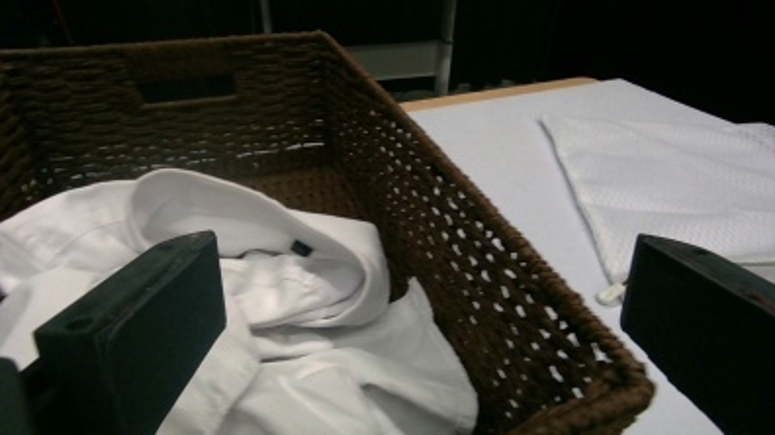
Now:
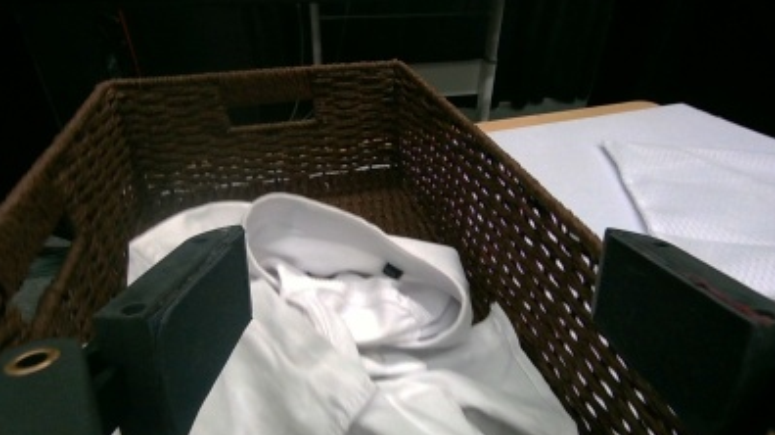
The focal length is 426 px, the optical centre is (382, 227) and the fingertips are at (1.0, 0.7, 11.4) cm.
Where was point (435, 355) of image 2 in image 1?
[347, 334]
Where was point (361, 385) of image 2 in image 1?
[243, 366]
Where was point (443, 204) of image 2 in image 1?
[367, 180]
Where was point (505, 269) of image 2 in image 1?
[419, 242]
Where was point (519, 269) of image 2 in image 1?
[430, 241]
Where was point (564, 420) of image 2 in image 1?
[465, 392]
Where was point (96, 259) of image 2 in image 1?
out of view
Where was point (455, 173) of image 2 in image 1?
[374, 146]
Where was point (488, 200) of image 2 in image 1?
[401, 172]
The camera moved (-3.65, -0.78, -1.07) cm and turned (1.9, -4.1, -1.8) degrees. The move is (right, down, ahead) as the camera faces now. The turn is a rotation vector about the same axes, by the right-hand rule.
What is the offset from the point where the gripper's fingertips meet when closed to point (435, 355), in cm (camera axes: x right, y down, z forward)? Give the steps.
Match in image 1: (347, 334)
Lens distortion: small
Corrected for the turn = (347, 334) rotated by (-1.9, 4.1, 1.8) degrees = (374, 348)
Parallax in x = 374 - 435 = -61 px
Pixels from centre = 374 - 382 = -8 px
Depth = (focal length * move right - pixels from centre * move ahead) / parallax = (426 * (-3.65) - (-8) * (-1.07)) / (-61) = (-1554.9 - 8.56) / (-61) = -1563.46 / (-61) = 25.6 cm
Right of the camera = (x - centre x) * depth / focal length = (435 - 382) * 25.6 / 426 = 3.2 cm
Down from the camera = (y - centre y) * depth / focal length = (355 - 227) * 25.6 / 426 = 7.7 cm
Offset = (right, down, depth) - fingertips = (3.2, 7.7, 25.6) - (1.0, 0.7, 11.4) = (2.2, 7.0, 14.2) cm
Is that point where the fingertips would close? no
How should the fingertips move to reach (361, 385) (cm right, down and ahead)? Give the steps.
Match in image 1: (243, 366)
Lens distortion: small
Corrected for the turn = (243, 366) rotated by (-1.9, 4.1, 1.8) degrees = (270, 375)
Parallax in x = 270 - 361 = -91 px
Pixels from centre = 270 - 382 = -112 px
Depth = (focal length * move right - pixels from centre * move ahead) / parallax = (426 * (-3.65) - (-112) * (-1.07)) / (-91) = (-1554.9 - 119.84) / (-91) = -1674.74 / (-91) = 18.4 cm
Right of the camera = (x - centre x) * depth / focal length = (361 - 382) * 18.4 / 426 = -0.9 cm
Down from the camera = (y - centre y) * depth / focal length = (385 - 227) * 18.4 / 426 = 6.8 cm
Offset = (right, down, depth) - fingertips = (-0.9, 6.8, 18.4) - (1.0, 0.7, 11.4) = (-1.9, 6.1, 7.0) cm
Is that point where the fingertips would close? no
